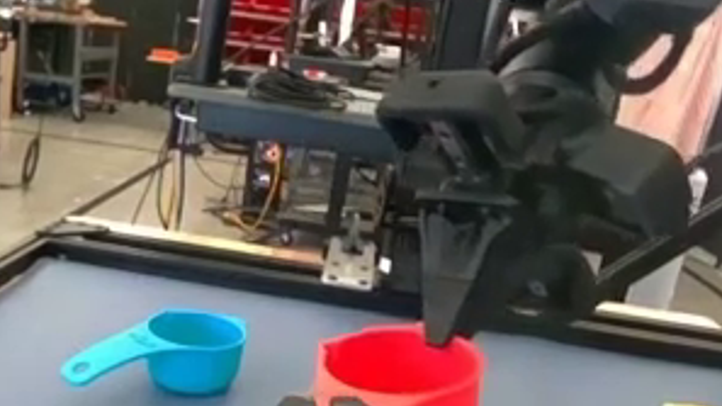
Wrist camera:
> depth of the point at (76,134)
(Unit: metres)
The distance between the camera and the point at (76,134) comes out to 5.252m.
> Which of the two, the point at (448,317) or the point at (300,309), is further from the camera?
Between the point at (448,317) and the point at (300,309), the one lying at greater depth is the point at (300,309).
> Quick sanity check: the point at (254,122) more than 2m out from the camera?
No.
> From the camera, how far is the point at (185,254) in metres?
The point at (185,254) appears at a camera distance of 0.848m.
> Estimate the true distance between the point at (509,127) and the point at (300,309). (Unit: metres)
The segment joining the point at (509,127) and the point at (300,309) has a length of 0.431m.
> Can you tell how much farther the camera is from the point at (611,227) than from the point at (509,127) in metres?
The point at (611,227) is more remote from the camera than the point at (509,127) by 0.062m.
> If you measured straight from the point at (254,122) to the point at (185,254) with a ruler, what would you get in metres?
The distance from the point at (254,122) to the point at (185,254) is 0.347m.
